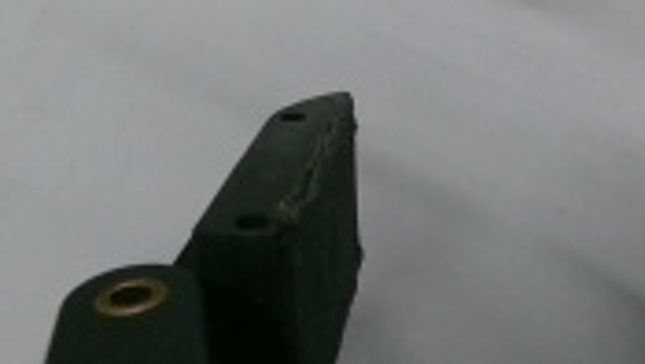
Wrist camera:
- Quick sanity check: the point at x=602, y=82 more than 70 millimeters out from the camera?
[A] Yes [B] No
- [A]
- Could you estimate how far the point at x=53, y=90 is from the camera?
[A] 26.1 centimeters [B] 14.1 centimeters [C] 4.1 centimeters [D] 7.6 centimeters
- [B]
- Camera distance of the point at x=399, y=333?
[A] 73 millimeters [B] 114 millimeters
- [B]
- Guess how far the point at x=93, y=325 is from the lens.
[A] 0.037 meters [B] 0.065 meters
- [B]
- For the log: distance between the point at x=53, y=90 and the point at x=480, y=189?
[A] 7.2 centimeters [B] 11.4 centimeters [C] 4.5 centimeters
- [A]
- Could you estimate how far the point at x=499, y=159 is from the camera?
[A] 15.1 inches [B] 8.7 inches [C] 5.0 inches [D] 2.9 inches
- [C]
